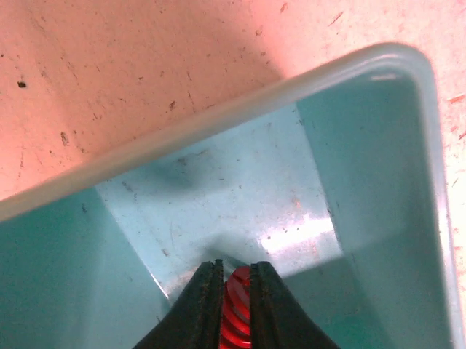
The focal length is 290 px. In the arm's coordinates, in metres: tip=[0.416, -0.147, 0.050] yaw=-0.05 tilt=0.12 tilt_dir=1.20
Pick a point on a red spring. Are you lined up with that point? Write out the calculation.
Red spring: pixel (235, 332)
Where the gripper would land: (237, 226)
Offset right in the picture ~ -0.002 m
Offset up in the picture ~ -0.033 m
Picture right, in the arm's axes = (cos(yaw), sin(yaw)) = (cos(-0.05), sin(-0.05)) = (0.999, -0.050)
Picture up, in the arm's axes = (-sin(yaw), cos(yaw)) = (0.050, 0.999)
Move = offset right * picture right + offset up * picture up = -0.002 * (0.999, -0.050) + (-0.033) * (0.050, 0.999) = (-0.004, -0.033) m
Target = tip + move = (0.416, -0.147) + (-0.004, -0.033) = (0.412, -0.180) m
Length of the move = sqrt((-0.004)**2 + (-0.033)**2) = 0.033 m
Lined up (within 0.02 m)? 0.033 >= 0.02, so no
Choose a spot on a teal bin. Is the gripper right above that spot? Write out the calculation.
Teal bin: pixel (311, 174)
Where the gripper would land: (237, 226)
Offset right in the picture ~ 0.032 m
Offset up in the picture ~ 0.025 m
Picture right, in the arm's axes = (cos(yaw), sin(yaw)) = (cos(-0.05), sin(-0.05)) = (0.999, -0.050)
Picture up, in the arm's axes = (-sin(yaw), cos(yaw)) = (0.050, 0.999)
Move = offset right * picture right + offset up * picture up = 0.032 * (0.999, -0.050) + 0.025 * (0.050, 0.999) = (0.033, 0.023) m
Target = tip + move = (0.416, -0.147) + (0.033, 0.023) = (0.449, -0.124) m
Length of the move = sqrt(0.033**2 + 0.023**2) = 0.040 m
Lined up (within 0.02 m)? 0.040 >= 0.02, so no
